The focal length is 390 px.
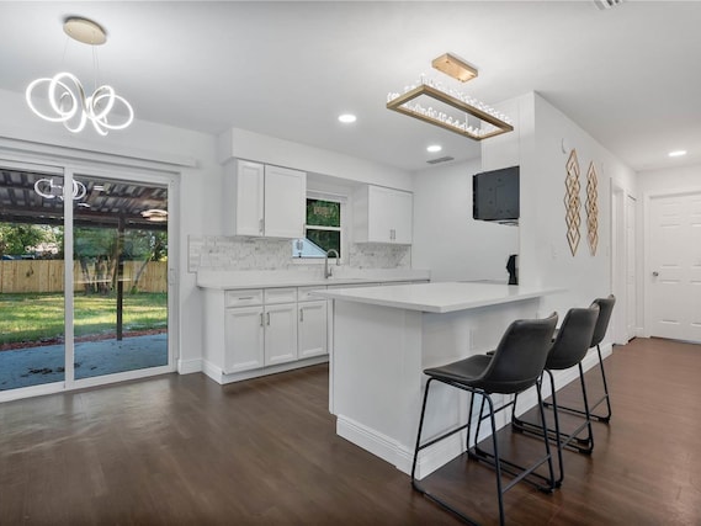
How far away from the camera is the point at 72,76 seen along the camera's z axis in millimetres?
2032

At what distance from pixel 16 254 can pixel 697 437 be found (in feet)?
16.8

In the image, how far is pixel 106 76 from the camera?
8.96 feet

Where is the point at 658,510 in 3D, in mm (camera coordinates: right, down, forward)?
(1384, 1113, 1751)

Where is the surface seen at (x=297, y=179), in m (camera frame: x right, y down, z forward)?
(-0.60, -0.94, 4.34)

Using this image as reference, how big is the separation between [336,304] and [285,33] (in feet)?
5.43

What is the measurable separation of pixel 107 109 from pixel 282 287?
6.94 feet

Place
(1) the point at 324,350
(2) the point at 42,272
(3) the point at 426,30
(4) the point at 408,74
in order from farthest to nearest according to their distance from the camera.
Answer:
(1) the point at 324,350
(2) the point at 42,272
(4) the point at 408,74
(3) the point at 426,30

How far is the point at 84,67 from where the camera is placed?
103 inches

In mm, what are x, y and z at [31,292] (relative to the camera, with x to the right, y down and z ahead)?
(-2670, 247, 3212)

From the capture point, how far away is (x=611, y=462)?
7.11 ft

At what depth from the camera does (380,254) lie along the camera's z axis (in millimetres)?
5742

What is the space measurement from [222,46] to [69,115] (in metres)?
0.95

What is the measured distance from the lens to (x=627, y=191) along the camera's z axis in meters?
5.29

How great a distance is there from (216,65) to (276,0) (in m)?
0.82

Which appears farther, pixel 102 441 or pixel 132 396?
pixel 132 396

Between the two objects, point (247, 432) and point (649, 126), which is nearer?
point (247, 432)

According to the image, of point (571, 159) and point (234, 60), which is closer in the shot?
point (234, 60)

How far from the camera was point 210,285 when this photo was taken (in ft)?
12.2

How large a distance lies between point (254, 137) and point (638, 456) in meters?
3.96

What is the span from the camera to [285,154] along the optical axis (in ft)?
13.8

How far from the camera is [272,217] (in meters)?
4.15

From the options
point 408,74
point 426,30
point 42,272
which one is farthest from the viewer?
point 42,272
